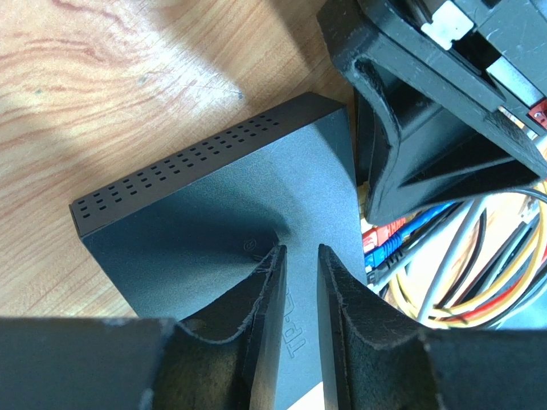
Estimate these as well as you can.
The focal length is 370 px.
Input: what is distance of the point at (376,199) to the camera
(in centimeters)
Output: Around 15.8 cm.
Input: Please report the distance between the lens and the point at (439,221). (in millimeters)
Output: Around 229 mm.
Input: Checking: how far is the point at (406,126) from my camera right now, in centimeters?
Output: Around 12.0 cm.
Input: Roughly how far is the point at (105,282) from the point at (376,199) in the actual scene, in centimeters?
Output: Around 11.4 cm.
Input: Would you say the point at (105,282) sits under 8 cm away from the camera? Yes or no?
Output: No.
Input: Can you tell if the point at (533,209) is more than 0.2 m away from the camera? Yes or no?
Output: Yes.
